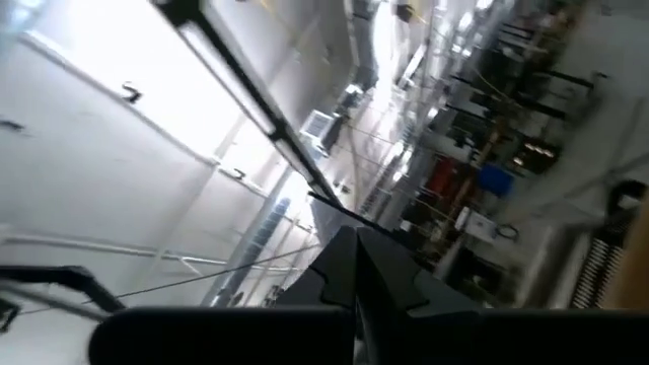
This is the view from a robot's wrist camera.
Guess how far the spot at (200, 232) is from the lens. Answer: The distance between the lens and the spot at (200, 232) is 3665 millimeters.
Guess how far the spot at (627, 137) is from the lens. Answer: The distance between the lens and the spot at (627, 137) is 2792 millimeters.
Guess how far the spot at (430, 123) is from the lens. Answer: The distance between the lens and the spot at (430, 123) is 5718 millimeters.
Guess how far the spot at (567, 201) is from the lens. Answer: The distance between the lens and the spot at (567, 201) is 3311 millimeters.
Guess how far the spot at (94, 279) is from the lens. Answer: The distance between the lens and the spot at (94, 279) is 916 millimeters.
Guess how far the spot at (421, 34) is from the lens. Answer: The distance between the lens and the spot at (421, 34) is 5111 millimeters.
